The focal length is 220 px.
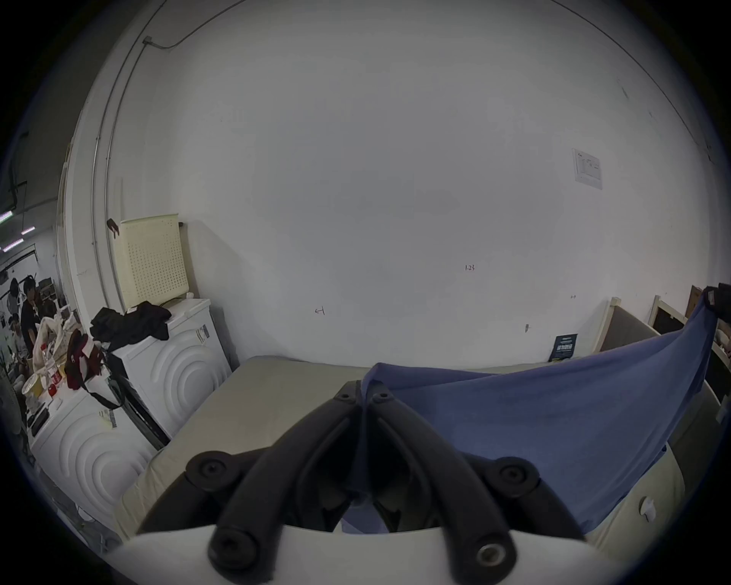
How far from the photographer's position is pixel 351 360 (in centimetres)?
101.2

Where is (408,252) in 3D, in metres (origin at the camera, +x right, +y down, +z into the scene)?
(0.164, -0.158, 0.809)

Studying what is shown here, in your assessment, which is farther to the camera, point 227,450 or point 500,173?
point 500,173

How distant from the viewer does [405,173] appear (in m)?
0.712

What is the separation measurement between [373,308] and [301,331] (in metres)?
0.381

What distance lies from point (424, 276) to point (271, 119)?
3.167 ft

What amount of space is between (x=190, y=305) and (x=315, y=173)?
0.871m

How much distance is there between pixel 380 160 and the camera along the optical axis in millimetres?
709

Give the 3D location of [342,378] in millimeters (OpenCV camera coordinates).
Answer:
(-107, 376, 911)

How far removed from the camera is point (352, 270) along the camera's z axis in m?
0.868

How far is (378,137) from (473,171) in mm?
382

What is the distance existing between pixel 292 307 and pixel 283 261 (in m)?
0.220

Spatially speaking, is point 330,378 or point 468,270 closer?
point 468,270

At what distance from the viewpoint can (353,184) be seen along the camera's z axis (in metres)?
0.755

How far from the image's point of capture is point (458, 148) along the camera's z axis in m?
0.643

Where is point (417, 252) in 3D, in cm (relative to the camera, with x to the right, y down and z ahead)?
(19.5, -15.8, 80.3)

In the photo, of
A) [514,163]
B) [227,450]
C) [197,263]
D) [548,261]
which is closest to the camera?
[227,450]

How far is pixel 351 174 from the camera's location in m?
0.743

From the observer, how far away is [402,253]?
814 millimetres

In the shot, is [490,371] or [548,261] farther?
[490,371]

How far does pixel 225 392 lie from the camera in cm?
74.9

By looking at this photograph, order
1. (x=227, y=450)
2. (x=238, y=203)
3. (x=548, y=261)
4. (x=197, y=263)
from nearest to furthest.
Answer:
1. (x=227, y=450)
2. (x=548, y=261)
3. (x=238, y=203)
4. (x=197, y=263)

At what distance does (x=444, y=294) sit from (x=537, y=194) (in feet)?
1.947
